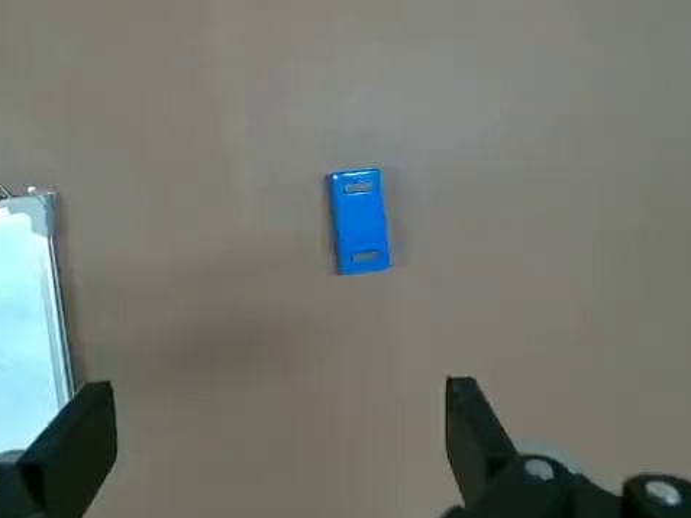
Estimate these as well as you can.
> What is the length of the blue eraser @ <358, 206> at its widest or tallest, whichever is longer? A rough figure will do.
Around 11 cm
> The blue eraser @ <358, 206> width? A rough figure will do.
Around 5 cm
